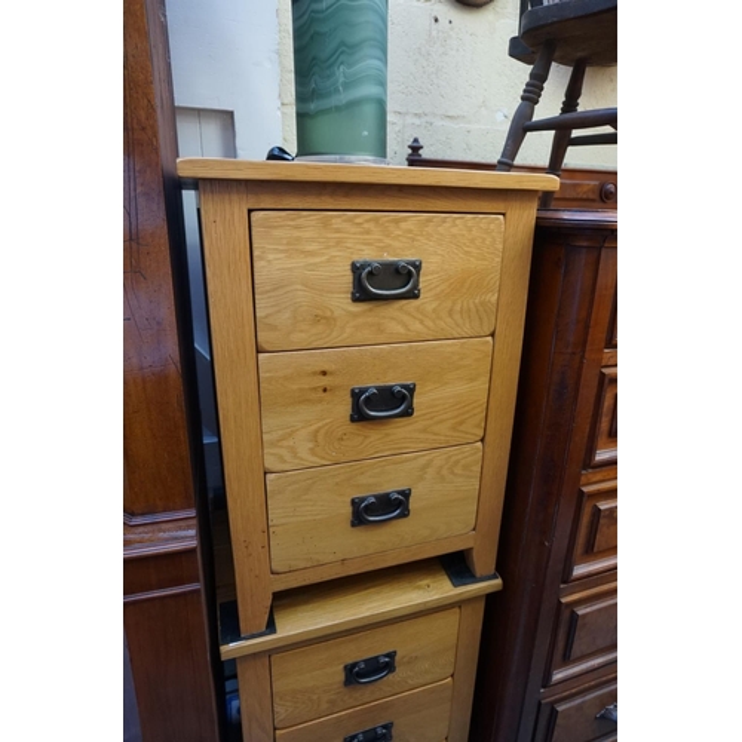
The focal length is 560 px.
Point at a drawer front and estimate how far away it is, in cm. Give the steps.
Location: (370, 238)
Edge pixels: (257, 282), (497, 273)
Apparent span = √((497 − 257)² + (282 − 273)²) = 240 px
True span ≈ 31.0 cm
Distance from the camera = focal length × true span / apparent span = 560 × 31.0 / 240 = 72.3 cm
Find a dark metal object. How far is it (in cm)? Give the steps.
Location: (386, 279)
Edge pixels: (353, 282), (419, 276)
Apparent span = √((419 − 353)² + (282 − 276)²) = 66 px
True span ≈ 8.5 cm
Distance from the camera = focal length × true span / apparent span = 560 × 8.5 / 66 = 72.1 cm
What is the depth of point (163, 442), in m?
0.71
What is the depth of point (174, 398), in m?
0.70
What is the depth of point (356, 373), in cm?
76.5
